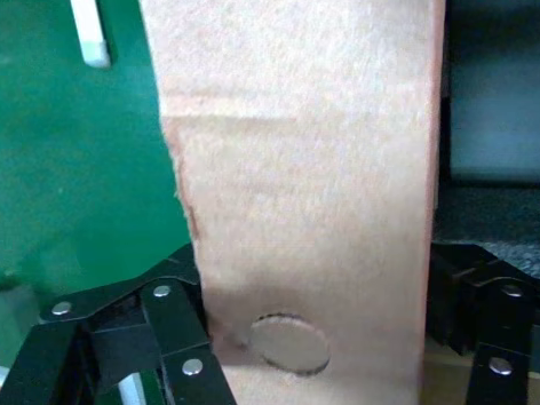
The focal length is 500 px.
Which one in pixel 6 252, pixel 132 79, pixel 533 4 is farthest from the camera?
pixel 6 252

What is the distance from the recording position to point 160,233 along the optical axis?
4.631 feet

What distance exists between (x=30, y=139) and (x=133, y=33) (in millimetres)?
523

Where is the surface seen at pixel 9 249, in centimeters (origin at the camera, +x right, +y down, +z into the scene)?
(-89.5, 16.4, 173.9)

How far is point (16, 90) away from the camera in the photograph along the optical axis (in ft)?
4.549

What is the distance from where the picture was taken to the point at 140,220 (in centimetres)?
142.2

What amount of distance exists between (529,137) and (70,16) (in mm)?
1139

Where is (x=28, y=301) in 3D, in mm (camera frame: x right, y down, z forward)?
(-882, 362, 1840)

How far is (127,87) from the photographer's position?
4.017 ft

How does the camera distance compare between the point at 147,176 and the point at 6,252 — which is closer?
the point at 147,176

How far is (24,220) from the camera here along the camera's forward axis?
1632 mm

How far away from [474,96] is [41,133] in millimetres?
1325

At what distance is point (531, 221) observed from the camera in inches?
13.05

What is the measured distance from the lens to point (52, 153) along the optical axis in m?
1.439

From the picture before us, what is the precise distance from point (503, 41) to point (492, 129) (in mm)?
64

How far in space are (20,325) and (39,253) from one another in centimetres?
43.6

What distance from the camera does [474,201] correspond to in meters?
0.367

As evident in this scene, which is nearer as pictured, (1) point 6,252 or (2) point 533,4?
(2) point 533,4

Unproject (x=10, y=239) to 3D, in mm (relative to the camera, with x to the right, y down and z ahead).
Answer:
(-875, 126, 1708)

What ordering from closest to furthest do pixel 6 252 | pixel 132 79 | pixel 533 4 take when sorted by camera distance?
pixel 533 4
pixel 132 79
pixel 6 252

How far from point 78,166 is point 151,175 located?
24.9 centimetres

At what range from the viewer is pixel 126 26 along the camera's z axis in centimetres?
114.8
